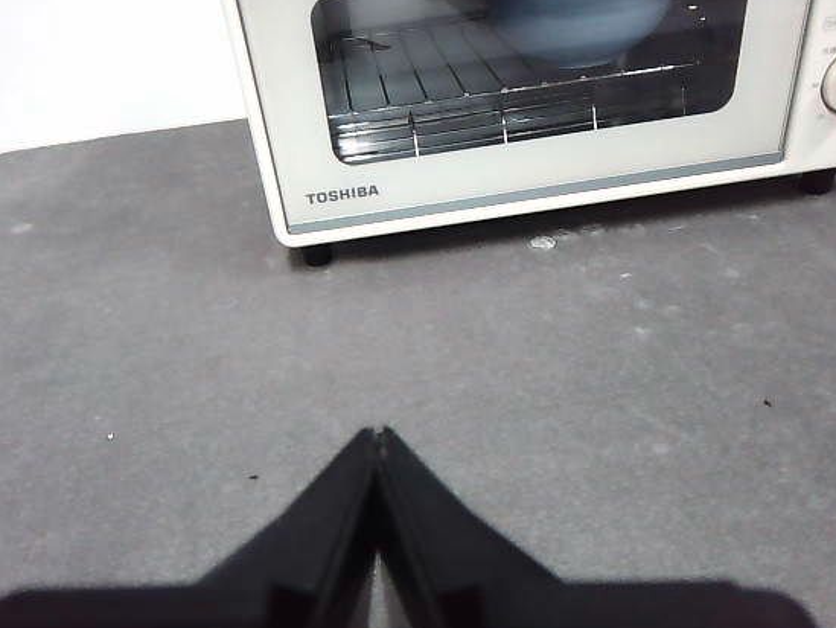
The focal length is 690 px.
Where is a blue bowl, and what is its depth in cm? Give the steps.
Position in the image: (582, 19)
Opposite edges: (496, 25), (670, 3)
Size in the image = √((670 − 496)² + (25 − 3)²) = 175 px
Physical size ≈ 8.8 cm
Distance = focal length × physical size / size in the image = 690 × 8.8 / 175 = 34.7 cm
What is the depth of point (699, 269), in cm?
37.9
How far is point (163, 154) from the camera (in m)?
0.642
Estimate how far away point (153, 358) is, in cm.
36.8
